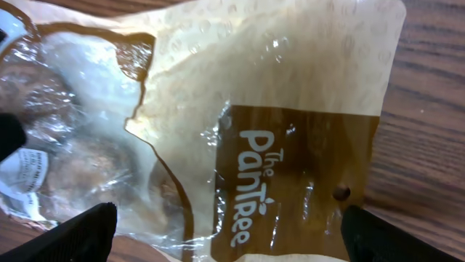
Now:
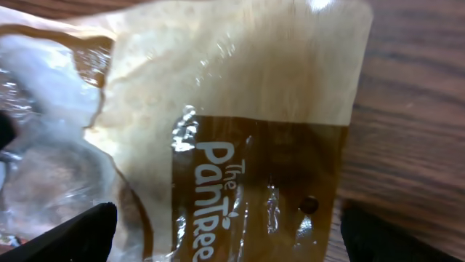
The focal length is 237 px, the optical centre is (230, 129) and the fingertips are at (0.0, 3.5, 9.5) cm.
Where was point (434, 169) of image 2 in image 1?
[442, 171]
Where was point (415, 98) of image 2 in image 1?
[427, 105]
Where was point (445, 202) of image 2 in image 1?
[450, 203]
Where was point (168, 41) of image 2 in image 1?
[212, 36]
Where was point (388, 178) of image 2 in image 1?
[397, 178]
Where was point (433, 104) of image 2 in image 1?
[444, 111]
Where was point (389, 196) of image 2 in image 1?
[397, 194]
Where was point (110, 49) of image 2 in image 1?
[152, 45]
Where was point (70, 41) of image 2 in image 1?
[113, 37]
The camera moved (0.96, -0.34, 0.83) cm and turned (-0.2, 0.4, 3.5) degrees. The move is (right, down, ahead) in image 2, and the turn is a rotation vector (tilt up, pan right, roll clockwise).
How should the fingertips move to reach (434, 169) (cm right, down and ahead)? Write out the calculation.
Match in image 1: (442, 171)
Lens distortion: small
With the camera's turn undone = (442, 171) rotated by (0.2, -0.4, -3.5) degrees = (441, 157)
Parallax in y = 157 - 169 = -12 px
Pixels from centre = 157 - 129 = 28 px
Depth = (focal length * move down - pixels from centre * move ahead) / parallax = (237 * (-0.34) - 28 * 0.83) / (-12) = (-80.58 - 23.24) / (-12) = -103.82 / (-12) = 8.7 cm
Right of the camera = (x - centre x) * depth / focal length = (434 - 230) * 8.7 / 237 = 7.5 cm
Down from the camera = (y - centre y) * depth / focal length = (169 - 129) * 8.7 / 237 = 1.5 cm
Offset = (right, down, depth) - fingertips = (7.5, 1.5, 8.7) - (0.0, 3.5, 9.5) = (7.5, -2.0, -0.8) cm
Between the fingers? no
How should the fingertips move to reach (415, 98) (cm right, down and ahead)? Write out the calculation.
Match in image 1: (427, 105)
Lens distortion: small
With the camera's turn undone = (427, 105) rotated by (0.2, -0.4, -3.5) degrees = (422, 92)
Parallax in x = 422 - 415 = 7 px, too small to triangulate
Depth by eye ~ 8.3 cm
Right of the camera = (x - centre x) * depth / focal length = (415 - 230) * 8.3 / 237 = 6.5 cm
Down from the camera = (y - centre y) * depth / focal length = (98 - 129) * 8.3 / 237 = -1.1 cm
Offset = (right, down, depth) - fingertips = (6.5, -1.1, 8.3) - (0.0, 3.5, 9.5) = (6.5, -4.6, -1.2) cm
Between the fingers? no
